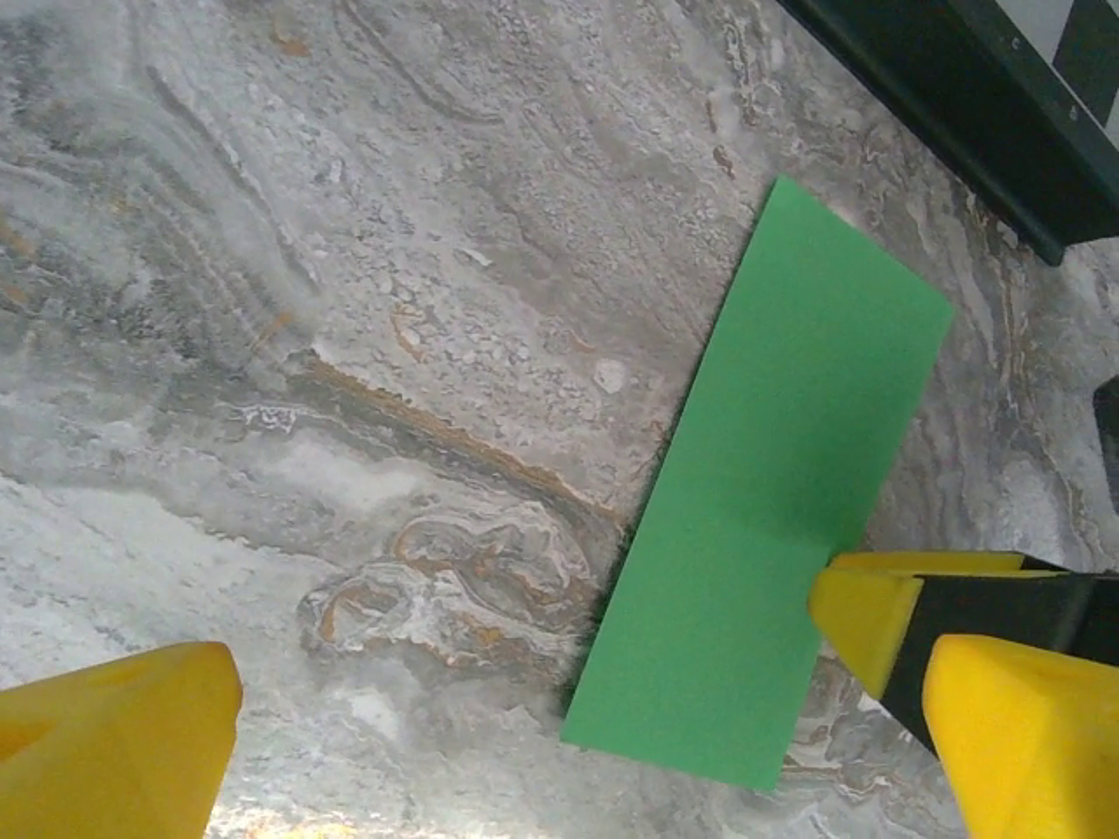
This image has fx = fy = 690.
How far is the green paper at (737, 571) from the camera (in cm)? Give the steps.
Real span ≈ 20.0 cm
Endpoints: (665, 765), (864, 236)
Span in pixels = √((864 − 665)² + (765 − 236)²) = 565 px
Distance from the camera = focal length × real span ÷ span in pixels = 690 × 20.0 ÷ 565 = 24.4 cm
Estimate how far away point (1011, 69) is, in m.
0.226
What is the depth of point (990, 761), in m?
0.080
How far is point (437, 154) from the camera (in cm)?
18.3
